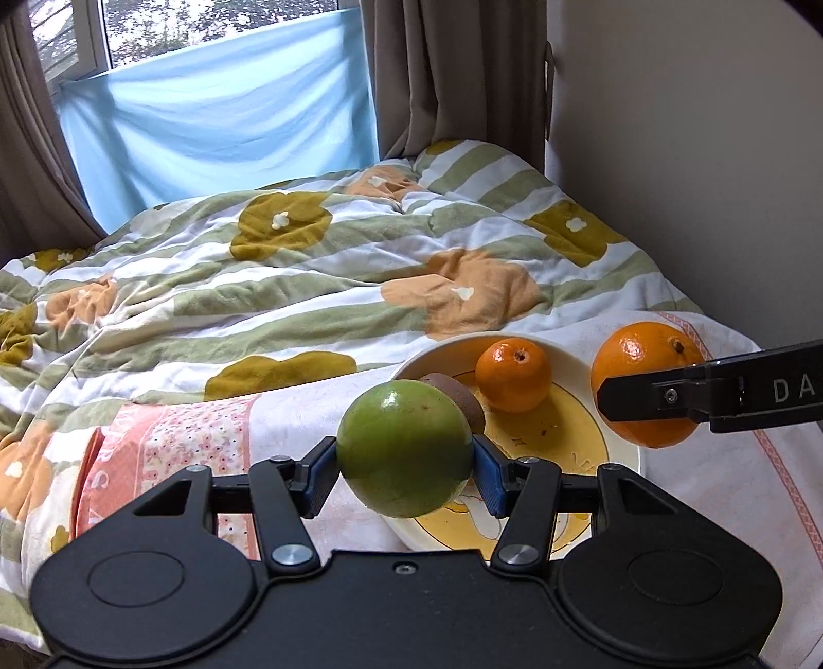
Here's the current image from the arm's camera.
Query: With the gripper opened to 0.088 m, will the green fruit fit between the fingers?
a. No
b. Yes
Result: b
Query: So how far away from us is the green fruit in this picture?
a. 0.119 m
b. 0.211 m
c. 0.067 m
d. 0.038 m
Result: a
